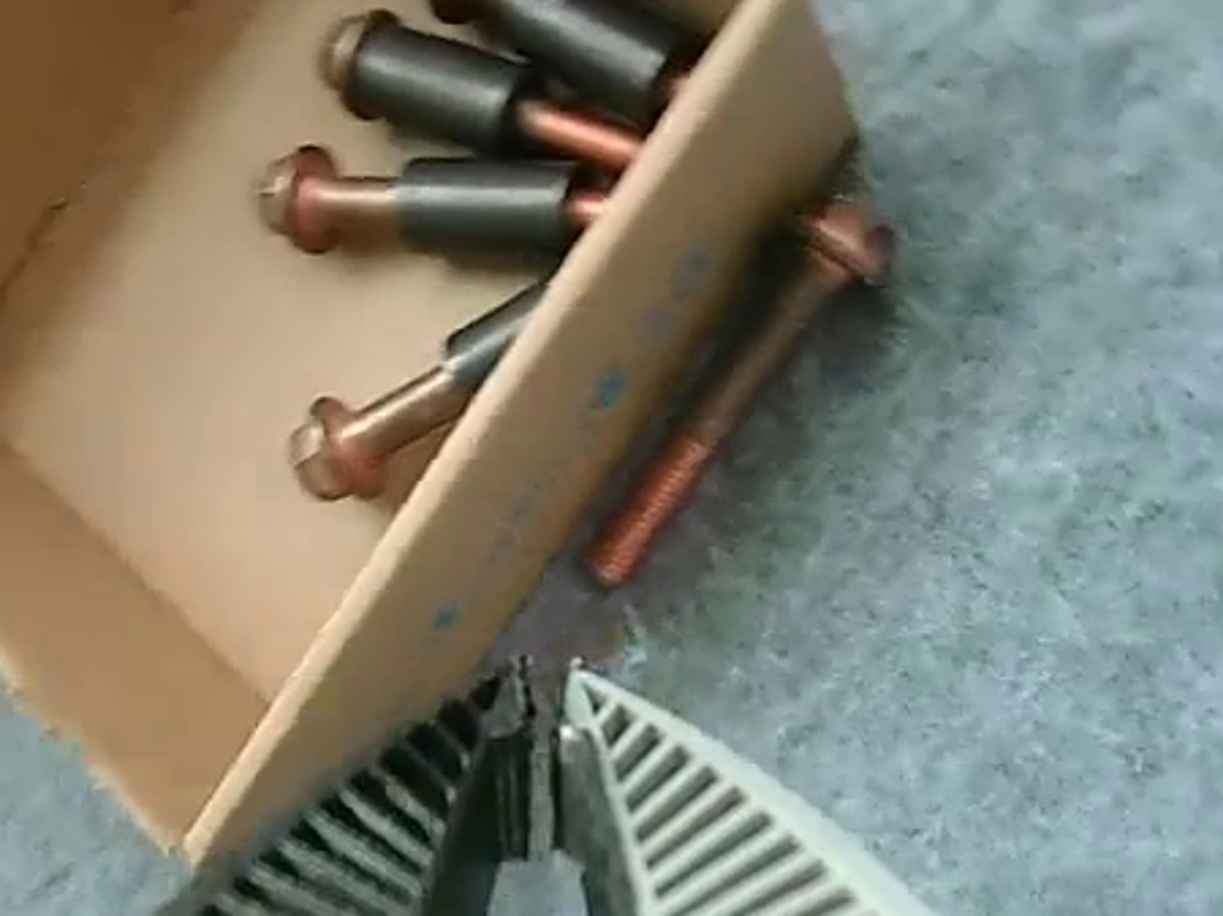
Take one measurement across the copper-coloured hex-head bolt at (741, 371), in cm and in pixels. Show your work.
Real size ≈ 7.4 cm
Edges: (586, 561), (869, 217)
Apparent size = √((869 - 586)² + (561 - 217)²) = 445 px
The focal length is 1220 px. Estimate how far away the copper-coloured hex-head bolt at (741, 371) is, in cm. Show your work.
Distance = focal length × real size / apparent size = 1220 × 7.4 / 445 = 20.3 cm
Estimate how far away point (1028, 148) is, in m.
0.199
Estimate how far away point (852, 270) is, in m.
0.194
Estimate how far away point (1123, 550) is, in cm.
18.6
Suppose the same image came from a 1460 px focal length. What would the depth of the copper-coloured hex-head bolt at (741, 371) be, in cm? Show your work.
Distance = focal length × real size / apparent size = 1460 × 7.4 / 445 = 24.3 cm
